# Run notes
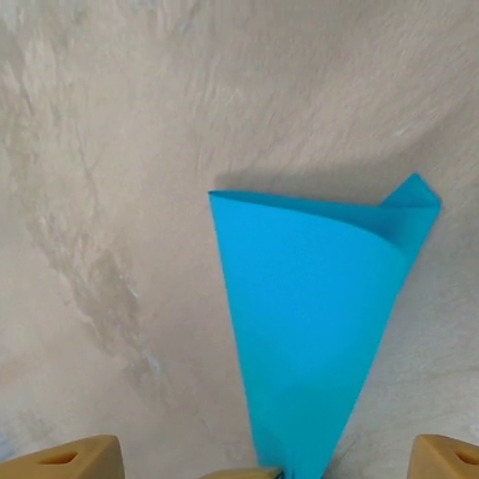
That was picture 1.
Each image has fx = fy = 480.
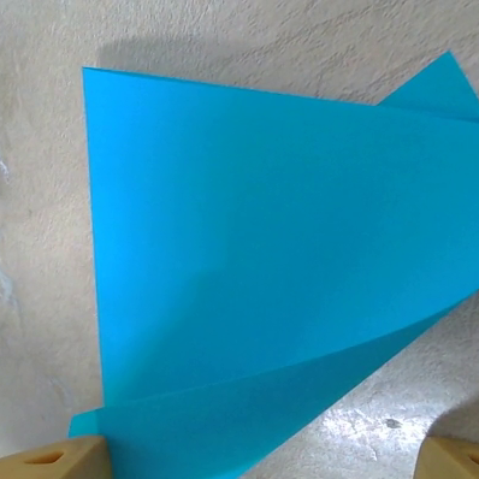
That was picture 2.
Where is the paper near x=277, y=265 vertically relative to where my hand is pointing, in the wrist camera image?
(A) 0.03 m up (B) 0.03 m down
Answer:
A
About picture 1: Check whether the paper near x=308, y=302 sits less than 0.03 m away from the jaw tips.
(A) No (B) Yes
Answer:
A
